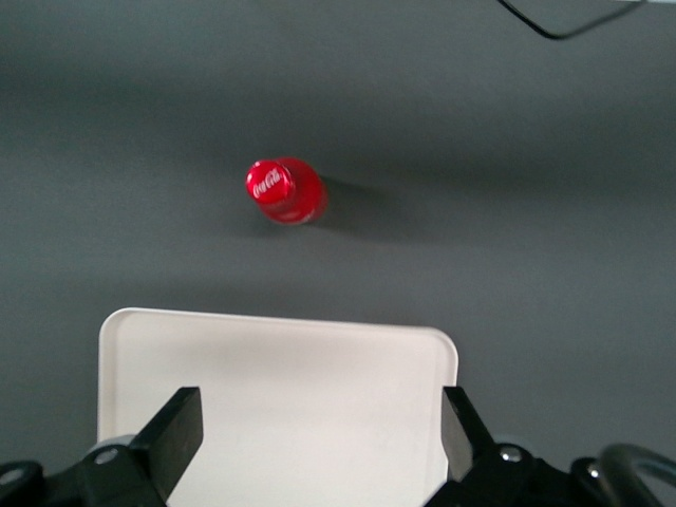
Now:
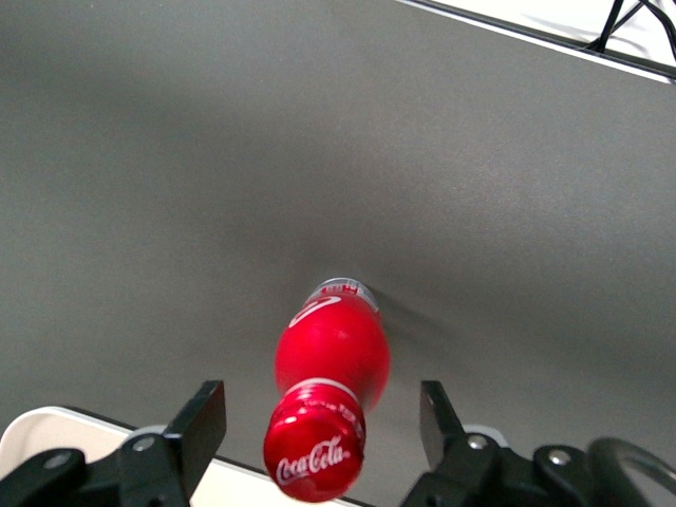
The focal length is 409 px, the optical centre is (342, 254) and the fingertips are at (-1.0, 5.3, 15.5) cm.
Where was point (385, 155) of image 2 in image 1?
[306, 85]
